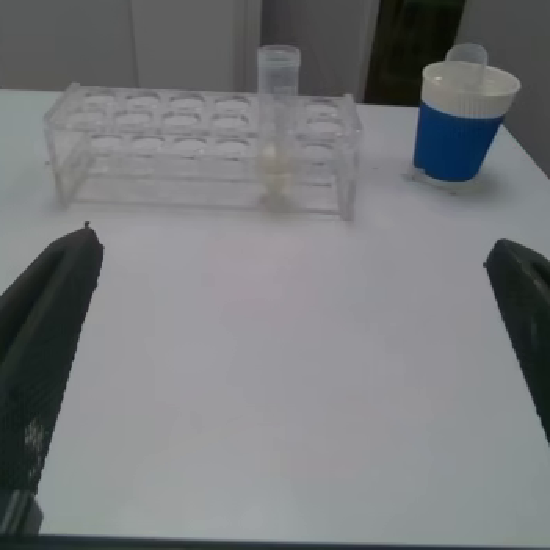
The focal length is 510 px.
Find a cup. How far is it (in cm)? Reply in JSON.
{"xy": [469, 90], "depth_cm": 40.8}
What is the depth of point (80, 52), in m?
1.34
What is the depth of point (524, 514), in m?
0.23
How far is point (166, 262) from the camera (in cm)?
36.6
